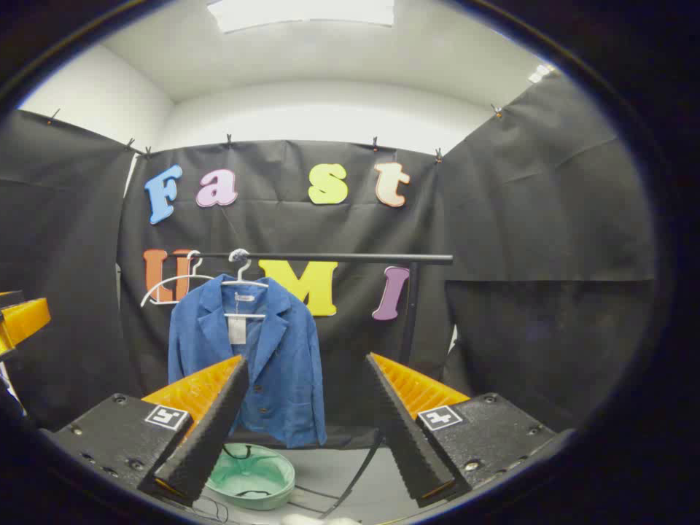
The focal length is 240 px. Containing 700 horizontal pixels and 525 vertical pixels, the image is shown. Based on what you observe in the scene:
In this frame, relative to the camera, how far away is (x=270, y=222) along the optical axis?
1.02 meters

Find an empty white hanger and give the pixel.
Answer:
(168, 281)

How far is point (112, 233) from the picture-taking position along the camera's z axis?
72.0cm

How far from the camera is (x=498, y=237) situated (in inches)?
29.72

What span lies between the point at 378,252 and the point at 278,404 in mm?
827

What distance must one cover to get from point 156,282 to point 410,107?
2.16 m

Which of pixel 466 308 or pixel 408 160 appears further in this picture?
pixel 408 160

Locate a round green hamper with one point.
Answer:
[252,475]

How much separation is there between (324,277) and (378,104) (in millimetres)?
1502

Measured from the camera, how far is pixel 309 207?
106.7cm

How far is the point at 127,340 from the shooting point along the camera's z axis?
75.9cm

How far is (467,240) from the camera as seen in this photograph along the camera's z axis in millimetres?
930

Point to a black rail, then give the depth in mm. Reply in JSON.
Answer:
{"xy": [334, 257], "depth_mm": 428}

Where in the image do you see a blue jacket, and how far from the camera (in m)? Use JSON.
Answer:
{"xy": [267, 364], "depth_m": 0.548}

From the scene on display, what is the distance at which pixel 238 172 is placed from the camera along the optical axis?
1.01 m

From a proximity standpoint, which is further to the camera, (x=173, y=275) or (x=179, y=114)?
(x=179, y=114)

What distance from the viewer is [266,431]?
0.53 metres

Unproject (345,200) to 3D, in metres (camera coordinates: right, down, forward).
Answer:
(-0.015, -0.340, 1.104)

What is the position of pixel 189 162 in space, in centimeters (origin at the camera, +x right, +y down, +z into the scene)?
(-84.4, -64.1, 94.1)

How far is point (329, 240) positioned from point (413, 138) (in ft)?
3.23

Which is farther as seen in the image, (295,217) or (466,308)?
(295,217)
